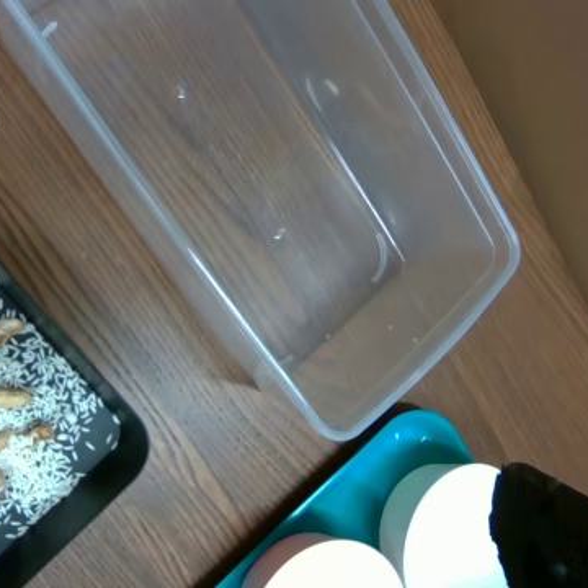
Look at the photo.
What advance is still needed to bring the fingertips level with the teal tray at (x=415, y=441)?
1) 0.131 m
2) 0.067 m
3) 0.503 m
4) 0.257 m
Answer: 4
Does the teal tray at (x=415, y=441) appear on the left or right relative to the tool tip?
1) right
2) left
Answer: 1
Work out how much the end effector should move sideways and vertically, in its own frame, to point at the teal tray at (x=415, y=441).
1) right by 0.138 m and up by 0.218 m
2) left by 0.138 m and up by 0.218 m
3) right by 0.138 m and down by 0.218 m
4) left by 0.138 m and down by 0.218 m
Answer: 3
